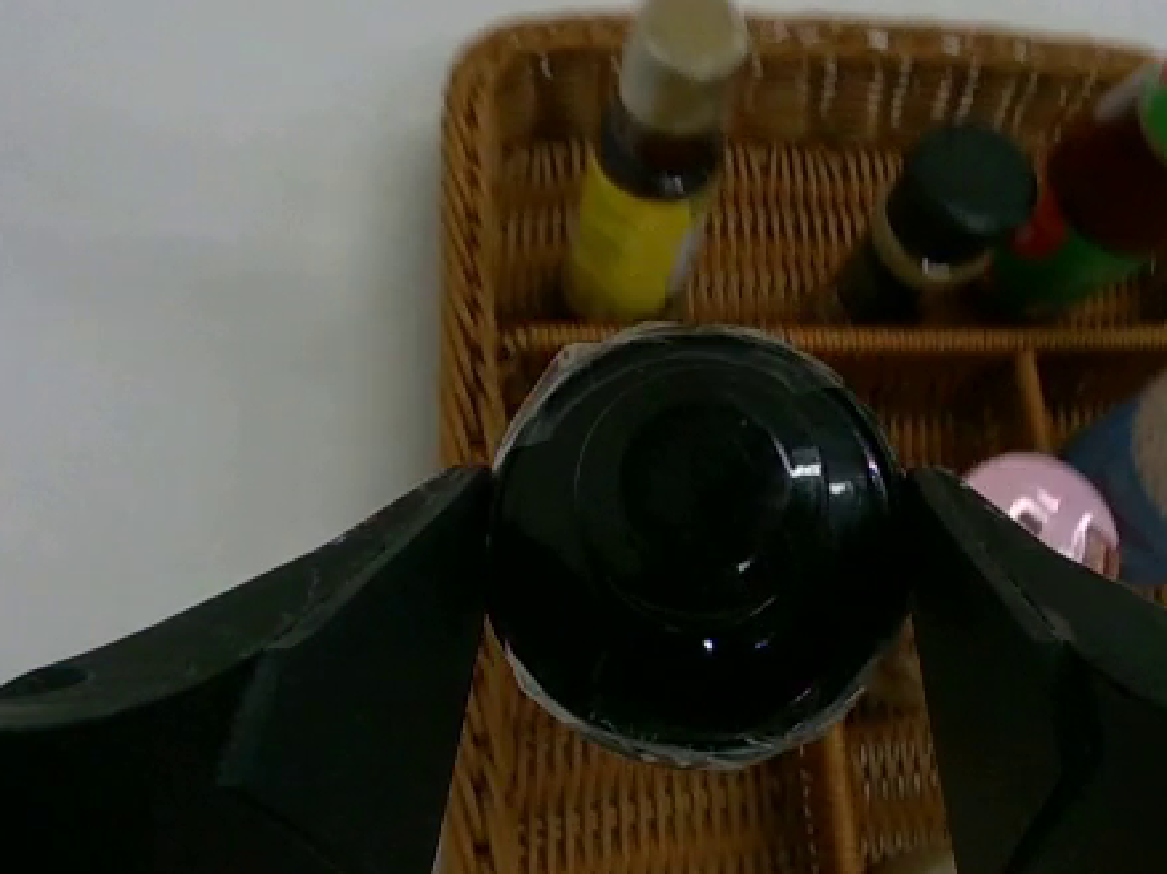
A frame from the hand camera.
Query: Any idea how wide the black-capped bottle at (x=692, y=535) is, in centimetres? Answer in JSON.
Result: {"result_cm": 5.2}
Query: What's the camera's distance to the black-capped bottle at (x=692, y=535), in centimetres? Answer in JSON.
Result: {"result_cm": 12.6}
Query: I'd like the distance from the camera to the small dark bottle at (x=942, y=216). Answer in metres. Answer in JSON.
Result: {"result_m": 0.300}
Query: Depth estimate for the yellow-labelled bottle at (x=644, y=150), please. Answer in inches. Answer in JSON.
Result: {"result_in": 10.8}
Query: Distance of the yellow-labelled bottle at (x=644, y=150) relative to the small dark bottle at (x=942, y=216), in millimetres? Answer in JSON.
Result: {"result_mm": 89}
